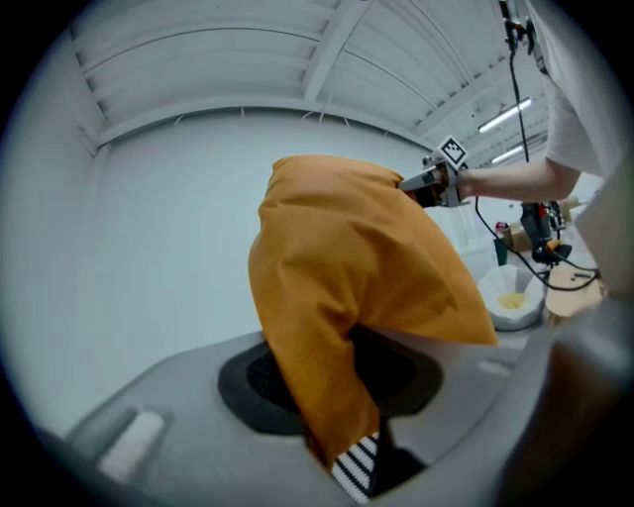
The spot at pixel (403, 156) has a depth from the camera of one hundred ninety centimetres.
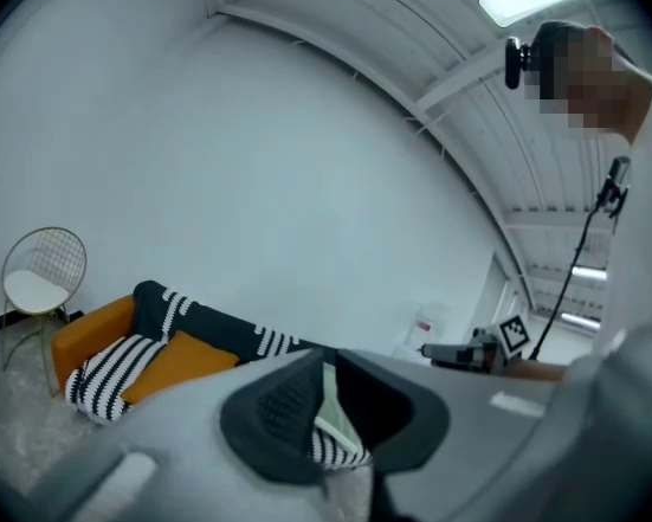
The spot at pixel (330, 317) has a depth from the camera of one hundred thirty-six centimetres.
